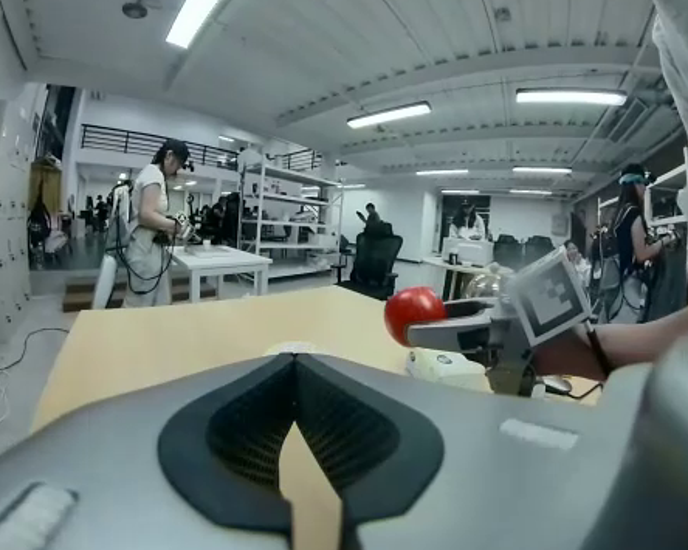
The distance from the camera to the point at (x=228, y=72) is 1.90 m.
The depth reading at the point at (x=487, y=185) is 5.04 m.
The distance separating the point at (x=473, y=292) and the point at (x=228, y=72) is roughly 3.22 m.
